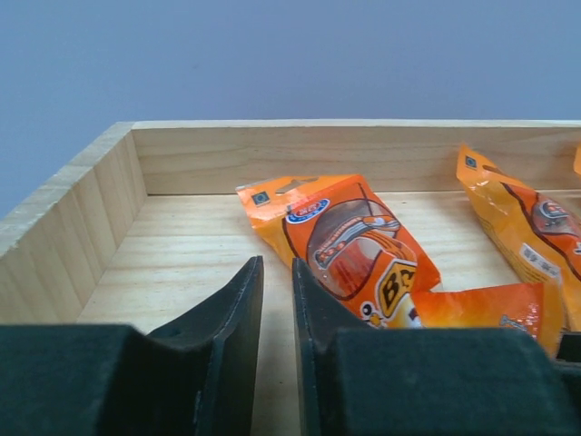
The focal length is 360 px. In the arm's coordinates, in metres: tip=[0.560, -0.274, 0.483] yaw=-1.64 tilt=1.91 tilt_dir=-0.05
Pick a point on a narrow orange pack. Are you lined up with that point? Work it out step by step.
Narrow orange pack: at (536, 232)
Going straight down, the gripper lands at: (276, 314)
Offset right in the picture ≈ 0.129 m
Offset up in the picture ≈ 0.031 m
Picture right, in the arm's axes = (cos(yaw), sin(yaw)) = (cos(-1.64), sin(-1.64)) = (-0.069, -0.998)
Picture up, in the arm's axes = (-sin(yaw), cos(yaw)) = (0.998, -0.069)
Move = offset right × picture right + offset up × picture up = 0.129 × (-0.069, -0.998) + 0.031 × (0.998, -0.069) = (0.022, -0.131) m
Target = tip + move = (0.560, -0.274) + (0.022, -0.131) = (0.582, -0.405) m
Length of the move = √(0.022² + (-0.131)²) = 0.133 m
Lined up (within 0.02 m)? 0.133 ≥ 0.02, so no
